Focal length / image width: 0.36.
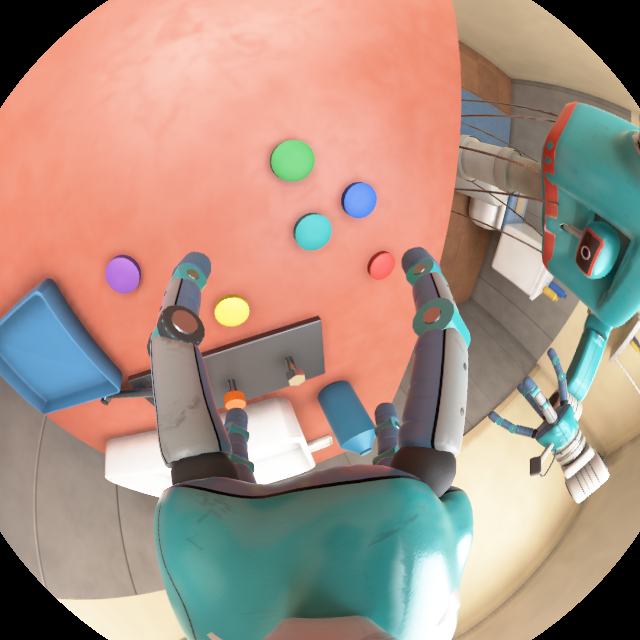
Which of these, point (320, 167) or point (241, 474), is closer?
point (241, 474)

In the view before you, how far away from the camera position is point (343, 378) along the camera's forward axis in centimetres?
49.1

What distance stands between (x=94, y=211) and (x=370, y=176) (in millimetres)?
304

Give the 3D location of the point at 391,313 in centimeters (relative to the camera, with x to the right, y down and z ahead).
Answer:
(13.0, -1.2, 40.8)

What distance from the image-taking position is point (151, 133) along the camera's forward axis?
0.386ft

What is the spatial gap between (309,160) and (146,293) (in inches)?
8.98

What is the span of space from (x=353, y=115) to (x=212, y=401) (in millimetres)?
272

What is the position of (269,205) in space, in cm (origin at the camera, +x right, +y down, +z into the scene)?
(-5.2, -11.8, 21.4)

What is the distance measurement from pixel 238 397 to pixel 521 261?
1787mm

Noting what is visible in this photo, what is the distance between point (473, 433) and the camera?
1.254 m

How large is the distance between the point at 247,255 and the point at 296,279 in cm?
7.1

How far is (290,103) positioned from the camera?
0.489ft

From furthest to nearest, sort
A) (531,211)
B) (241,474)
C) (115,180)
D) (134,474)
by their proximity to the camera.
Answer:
(531,211), (134,474), (115,180), (241,474)

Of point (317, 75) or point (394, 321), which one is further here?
point (394, 321)

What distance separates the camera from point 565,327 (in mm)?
1200

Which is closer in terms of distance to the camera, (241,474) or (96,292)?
(241,474)

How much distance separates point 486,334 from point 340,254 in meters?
2.349

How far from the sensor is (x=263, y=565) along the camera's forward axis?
0.018 m

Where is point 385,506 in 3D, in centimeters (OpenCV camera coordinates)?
(0.9, 2.5, 2.3)

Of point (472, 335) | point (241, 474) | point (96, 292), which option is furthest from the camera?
point (472, 335)

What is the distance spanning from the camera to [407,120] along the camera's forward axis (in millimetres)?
190

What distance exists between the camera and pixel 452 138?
218 mm

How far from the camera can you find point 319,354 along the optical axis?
382mm
